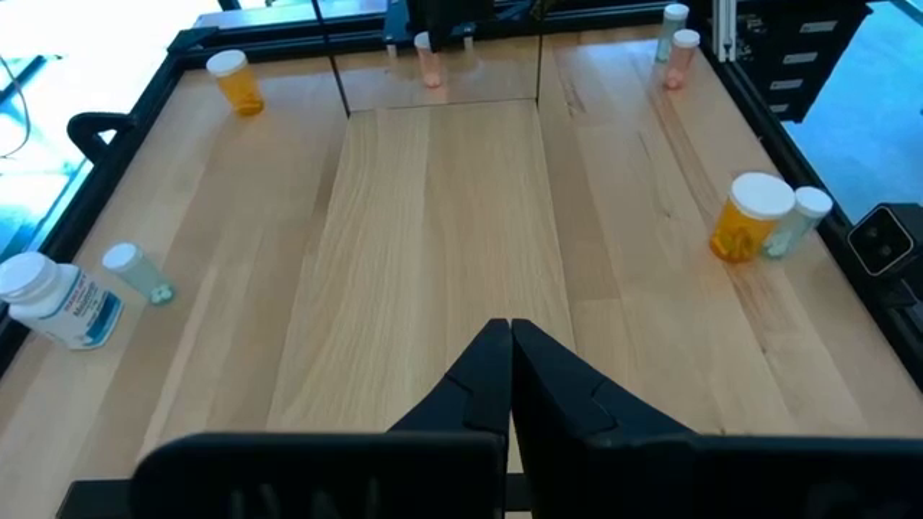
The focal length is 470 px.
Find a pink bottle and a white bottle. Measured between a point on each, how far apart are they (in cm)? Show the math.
Pink bottle: pixel (684, 36), depth ≈ 51.9 cm
White bottle: pixel (62, 303), depth ≈ 36.3 cm
Difference in the image plane ≈ 63.1 cm
Depth difference = 51.9 - 36.3 = 15.6 cm
Straight-line distance = √(difference in the image plane² + depth difference²) = √(63.1² + 15.6²) = 65.0 cm
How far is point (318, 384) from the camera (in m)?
0.32
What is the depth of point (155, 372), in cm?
38.2
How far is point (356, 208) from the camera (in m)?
0.41
